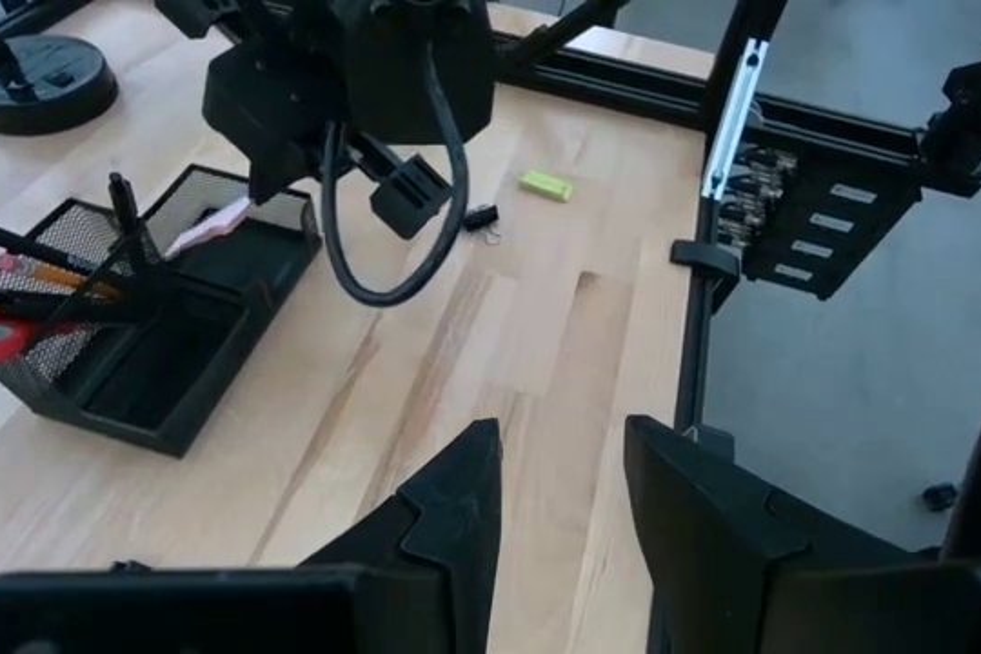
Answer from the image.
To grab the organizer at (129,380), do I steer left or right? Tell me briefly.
Left, I think.
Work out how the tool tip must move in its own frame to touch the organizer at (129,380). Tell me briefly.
It's 26.1 centimetres left, 10.7 centimetres down and 25.7 centimetres forward.
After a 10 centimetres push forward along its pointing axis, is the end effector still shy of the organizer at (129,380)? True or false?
True
